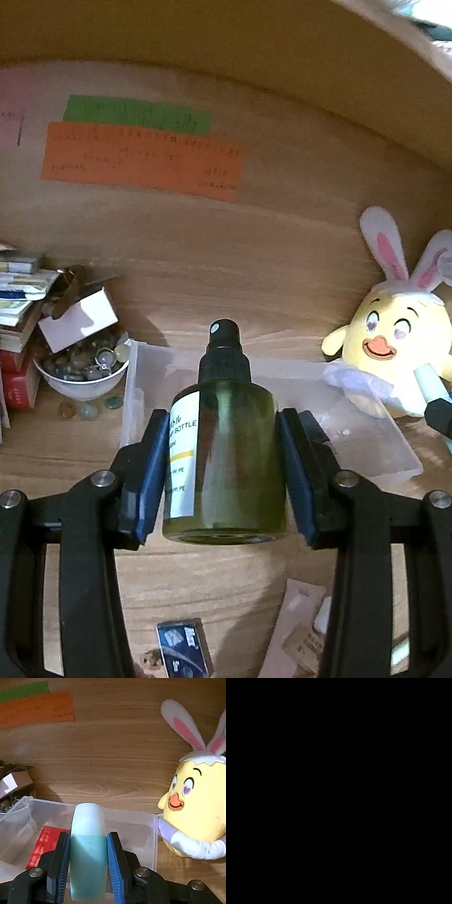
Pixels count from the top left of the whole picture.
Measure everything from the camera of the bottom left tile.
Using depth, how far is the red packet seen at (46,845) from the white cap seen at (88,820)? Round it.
Just about 21 centimeters.
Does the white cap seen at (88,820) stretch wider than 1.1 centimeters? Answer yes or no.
Yes
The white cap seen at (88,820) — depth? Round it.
That's 13 centimeters.
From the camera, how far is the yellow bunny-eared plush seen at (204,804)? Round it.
That's 22 centimeters.
